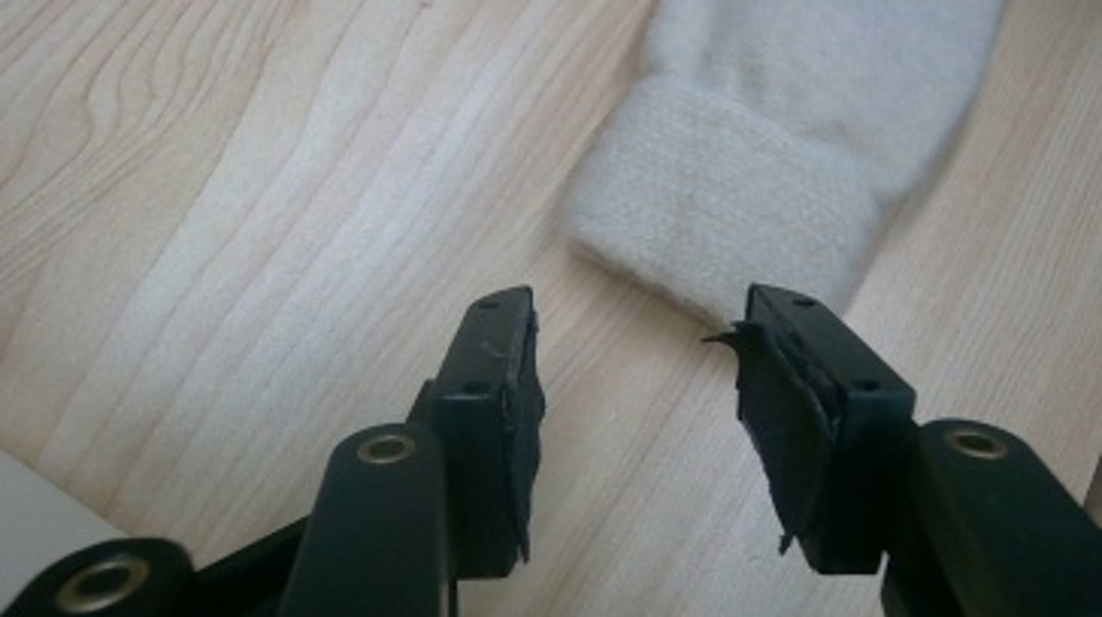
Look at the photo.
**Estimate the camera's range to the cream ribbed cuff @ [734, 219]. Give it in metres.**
About 0.159 metres

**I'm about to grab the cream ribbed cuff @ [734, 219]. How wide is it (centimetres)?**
About 7.2 centimetres

